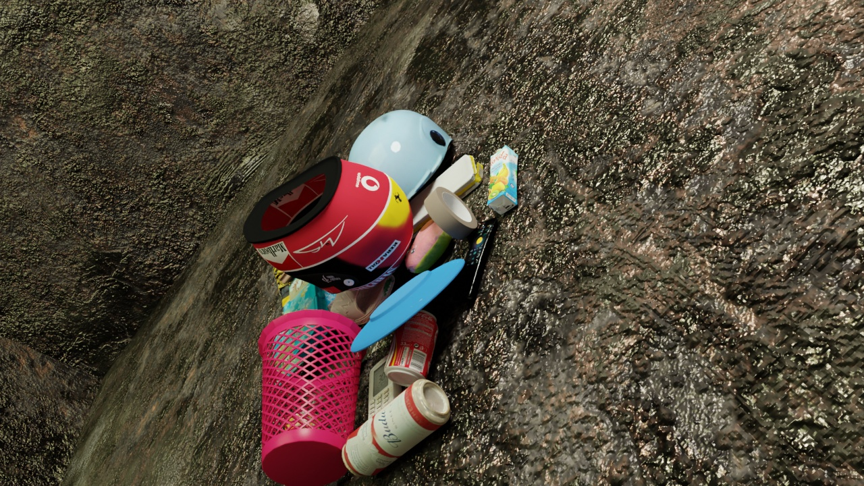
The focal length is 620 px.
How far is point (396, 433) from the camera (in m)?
0.815
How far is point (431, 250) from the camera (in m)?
1.051
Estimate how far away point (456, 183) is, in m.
1.144
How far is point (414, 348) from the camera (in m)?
0.897
